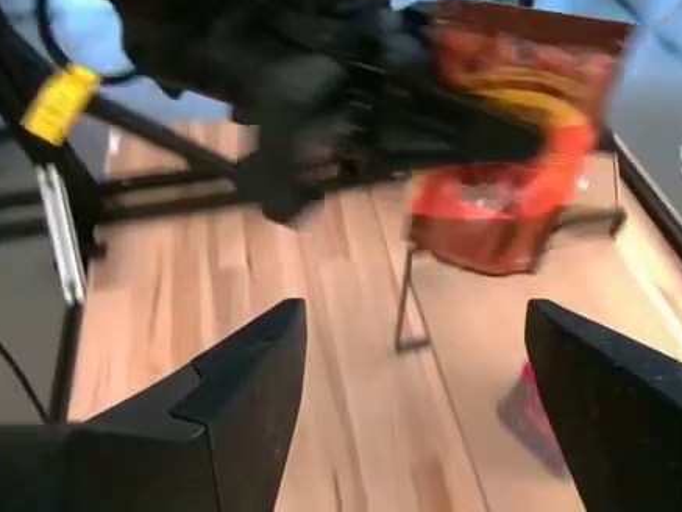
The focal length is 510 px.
In the wrist camera image, the vertical offset of the brown packet seen at (529, 58) from the gripper's pointing line is 50 millimetres up.
In the gripper's forward direction, the gap from the tips to the brown packet seen at (529, 58) measures 130 millimetres.
The brown packet seen at (529, 58) is positioned to the gripper's right.
